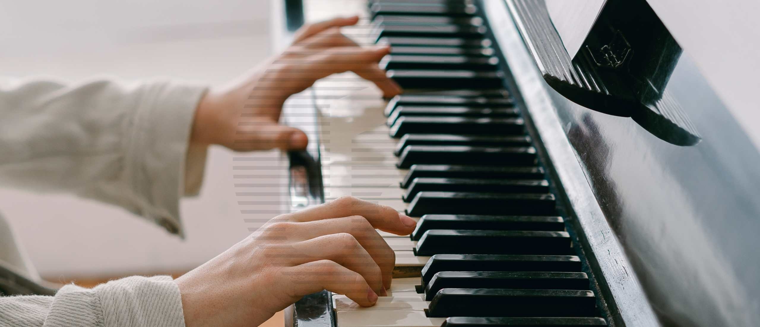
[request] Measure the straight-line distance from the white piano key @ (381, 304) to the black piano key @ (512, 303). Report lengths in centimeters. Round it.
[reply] About 7 centimeters apart.
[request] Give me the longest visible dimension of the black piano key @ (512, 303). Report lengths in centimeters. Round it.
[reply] Probably 9 centimeters.
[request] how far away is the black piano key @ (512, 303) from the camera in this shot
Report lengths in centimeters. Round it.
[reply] 49 centimeters from the camera.
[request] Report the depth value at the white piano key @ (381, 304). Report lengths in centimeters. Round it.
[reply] 51 centimeters.
